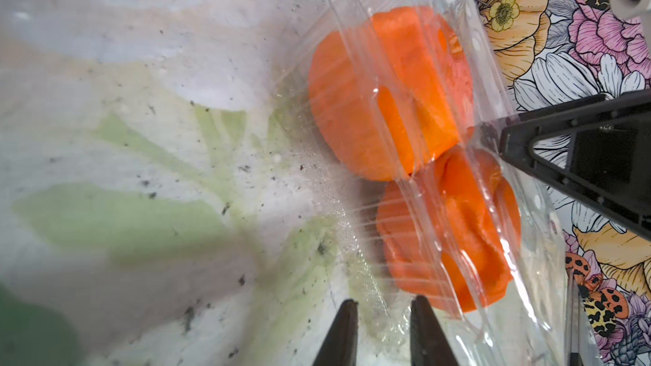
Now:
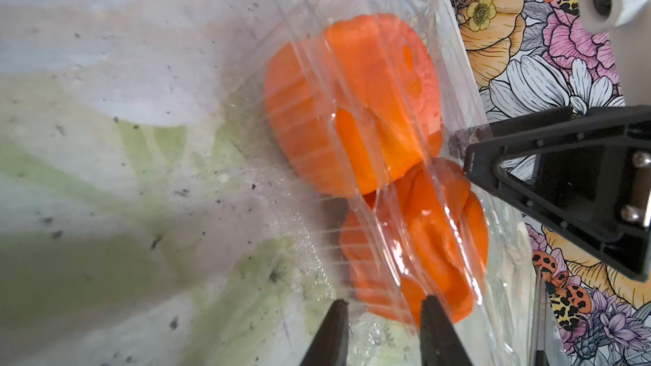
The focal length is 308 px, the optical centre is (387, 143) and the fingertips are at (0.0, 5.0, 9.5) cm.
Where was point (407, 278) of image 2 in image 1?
[445, 253]
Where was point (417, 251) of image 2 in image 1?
[452, 228]
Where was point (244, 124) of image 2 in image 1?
[289, 112]
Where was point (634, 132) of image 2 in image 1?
out of view
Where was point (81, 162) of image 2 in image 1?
[167, 137]
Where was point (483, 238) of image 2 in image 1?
[517, 220]
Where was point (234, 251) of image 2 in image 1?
[287, 223]
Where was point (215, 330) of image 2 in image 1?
[274, 290]
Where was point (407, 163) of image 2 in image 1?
[443, 144]
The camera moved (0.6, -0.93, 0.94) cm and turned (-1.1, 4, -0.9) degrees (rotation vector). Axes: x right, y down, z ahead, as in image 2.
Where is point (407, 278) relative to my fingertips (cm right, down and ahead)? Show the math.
Same point in image 1: (445, 253)
Lens distortion: small
With the camera's turn undone = (445, 253) rotated by (1.1, -4, 0.9) degrees = (421, 246)
Shift in y = 246 - 278 = -32 px
Pixels from centre = 246 - 143 = 103 px
Depth = (focal length * move down - pixels from centre * move ahead) / shift = (308 * (-0.93) - 103 * 0.94) / (-32) = (-286.44 - 96.82) / (-32) = -383.26 / (-32) = 12.0 cm
Right of the camera: about 0.8 cm
Down from the camera: about 5.0 cm
Offset = (right, down, depth) - fingertips = (0.8, 5.0, 12.0) - (0.0, 5.0, 9.5) = (0.8, 0.0, 2.5) cm
Between the fingers? no
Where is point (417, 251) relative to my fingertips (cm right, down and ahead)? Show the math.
Same point in image 1: (452, 228)
Lens distortion: small
With the camera's turn undone = (452, 228) rotated by (1.1, -4, 0.9) degrees = (428, 222)
Shift in y = 222 - 251 = -29 px
Pixels from centre = 222 - 143 = 79 px
Depth = (focal length * move down - pixels from centre * move ahead) / shift = (308 * (-0.93) - 79 * 0.94) / (-29) = (-286.44 - 74.26) / (-29) = -360.7 / (-29) = 12.4 cm
Right of the camera: about 1.2 cm
Down from the camera: about 4.1 cm
Offset = (right, down, depth) - fingertips = (1.2, 4.1, 12.4) - (0.0, 5.0, 9.5) = (1.2, -0.9, 2.9) cm
Between the fingers? no
